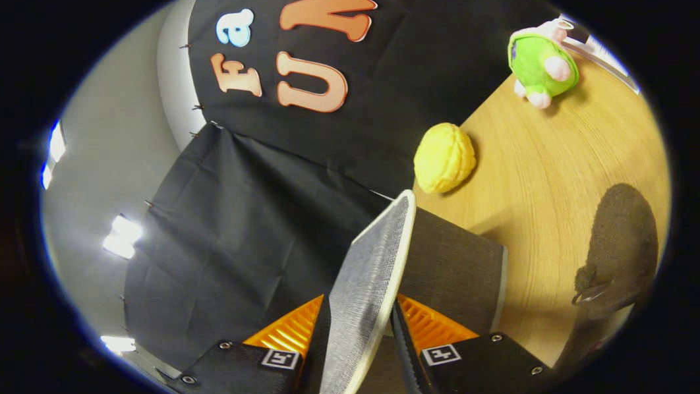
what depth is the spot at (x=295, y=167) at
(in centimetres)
That's 104.9cm.
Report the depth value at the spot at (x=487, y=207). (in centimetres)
Maybe 33.3cm.
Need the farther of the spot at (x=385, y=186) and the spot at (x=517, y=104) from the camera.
That would be the spot at (x=385, y=186).
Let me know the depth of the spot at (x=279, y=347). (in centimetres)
Looks like 7.0cm.
